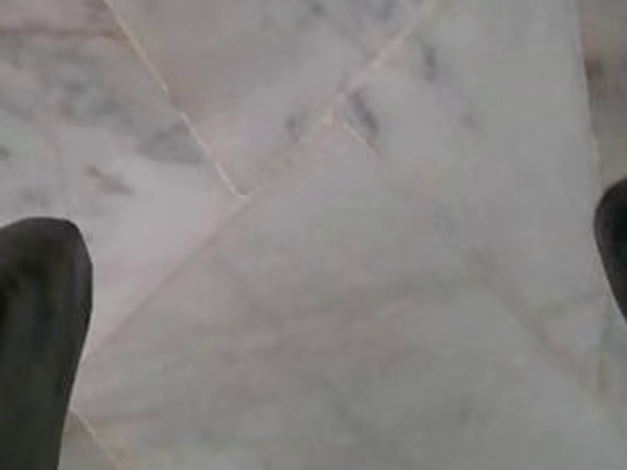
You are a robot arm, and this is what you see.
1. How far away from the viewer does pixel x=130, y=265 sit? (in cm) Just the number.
68.3
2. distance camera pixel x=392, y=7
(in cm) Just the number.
71.1
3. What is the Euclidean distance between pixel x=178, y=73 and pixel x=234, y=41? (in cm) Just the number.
5.4
